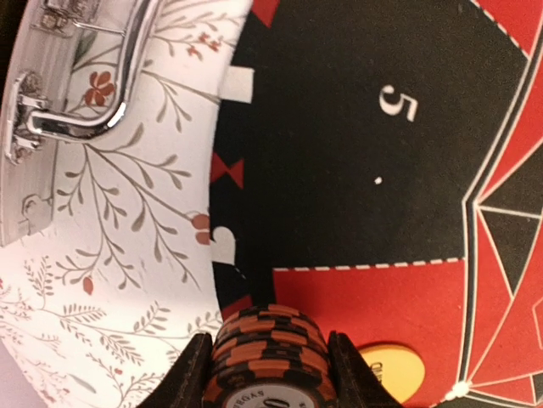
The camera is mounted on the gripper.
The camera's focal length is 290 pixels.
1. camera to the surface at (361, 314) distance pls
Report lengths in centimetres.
10.6 centimetres
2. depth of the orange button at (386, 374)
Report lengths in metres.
0.110 metres
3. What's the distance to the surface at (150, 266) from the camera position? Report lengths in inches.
4.5 inches
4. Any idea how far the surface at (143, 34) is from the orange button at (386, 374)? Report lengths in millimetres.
176 millimetres
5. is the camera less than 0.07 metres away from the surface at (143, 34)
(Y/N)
N
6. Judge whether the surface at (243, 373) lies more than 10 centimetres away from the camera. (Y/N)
N
